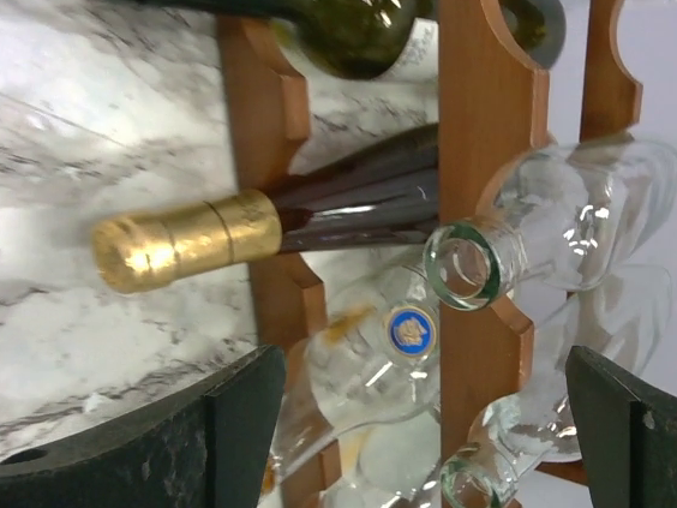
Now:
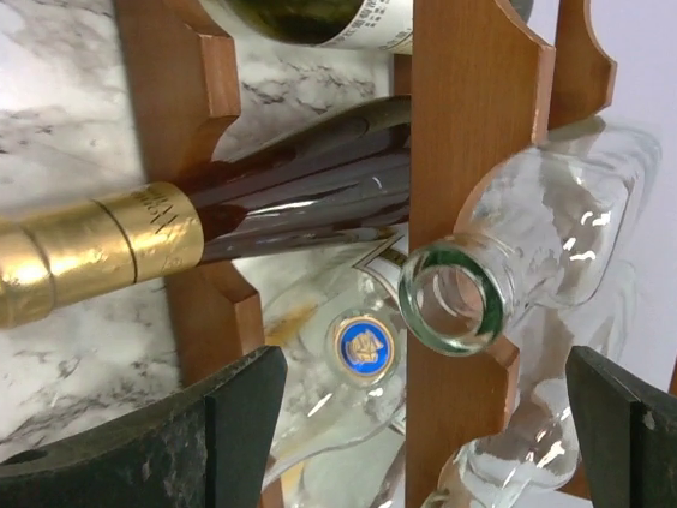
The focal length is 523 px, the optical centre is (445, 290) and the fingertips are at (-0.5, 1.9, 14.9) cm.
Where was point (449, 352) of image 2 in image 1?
[459, 308]
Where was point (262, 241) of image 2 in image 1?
[326, 238]
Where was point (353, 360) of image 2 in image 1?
[401, 342]
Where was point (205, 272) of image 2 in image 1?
[281, 263]
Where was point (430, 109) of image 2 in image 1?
[452, 125]
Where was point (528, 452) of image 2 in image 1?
[549, 422]
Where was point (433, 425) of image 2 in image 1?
[463, 387]
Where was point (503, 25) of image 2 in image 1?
[504, 56]
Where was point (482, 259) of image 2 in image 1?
[490, 236]
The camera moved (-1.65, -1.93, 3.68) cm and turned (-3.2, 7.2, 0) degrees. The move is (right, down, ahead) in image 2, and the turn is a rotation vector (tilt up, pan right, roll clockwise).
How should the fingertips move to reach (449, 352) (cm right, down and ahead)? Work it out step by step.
Match in image 1: (459, 308)
Lens distortion: small
Corrected for the turn = (459, 308) rotated by (3.2, -7.2, 0) degrees = (393, 279)
Parallax in y = 279 - 352 = -73 px
Pixels from centre = 279 - 290 = -11 px
Depth = (focal length * move down - pixels from centre * move ahead) / parallax = (523 * (-1.93) - (-11) * 3.68) / (-73) = (-1009.39 - (-40.48)) / (-73) = -968.91 / (-73) = 13.3 cm
Right of the camera = (x - centre x) * depth / focal length = (449 - 445) * 13.3 / 523 = 0.1 cm
Down from the camera = (y - centre y) * depth / focal length = (352 - 290) * 13.3 / 523 = 1.6 cm
Offset = (right, down, depth) - fingertips = (0.1, 1.6, 13.3) - (-0.5, 1.9, 14.9) = (0.6, -0.3, -1.6) cm
Is that point where the fingertips would close? maybe
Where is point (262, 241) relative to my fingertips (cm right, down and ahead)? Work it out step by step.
Match in image 1: (326, 238)
Lens distortion: small
Corrected for the turn = (326, 238) rotated by (3.2, -7.2, 0) degrees = (253, 206)
Parallax in y = 206 - 241 = -35 px
Pixels from centre = 206 - 290 = -84 px
Depth = (focal length * move down - pixels from centre * move ahead) / parallax = (523 * (-1.93) - (-84) * 3.68) / (-35) = (-1009.39 - (-309.12)) / (-35) = -700.27 / (-35) = 20.0 cm
Right of the camera = (x - centre x) * depth / focal length = (262 - 445) * 20.0 / 523 = -7.0 cm
Down from the camera = (y - centre y) * depth / focal length = (241 - 290) * 20.0 / 523 = -1.9 cm
Offset = (right, down, depth) - fingertips = (-7.0, -1.9, 20.0) - (-0.5, 1.9, 14.9) = (-6.5, -3.8, 5.1) cm
Is that point where the fingertips would close? no
